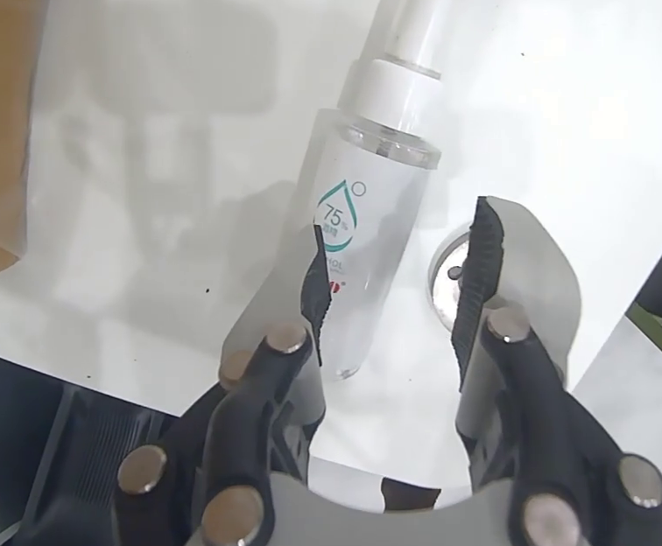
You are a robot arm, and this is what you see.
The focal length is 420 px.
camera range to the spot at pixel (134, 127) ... 0.174 m
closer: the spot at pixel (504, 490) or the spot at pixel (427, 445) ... the spot at pixel (504, 490)
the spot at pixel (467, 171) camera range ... 0.159 m
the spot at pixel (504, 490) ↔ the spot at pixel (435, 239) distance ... 0.121 m
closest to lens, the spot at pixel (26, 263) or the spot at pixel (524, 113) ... the spot at pixel (524, 113)
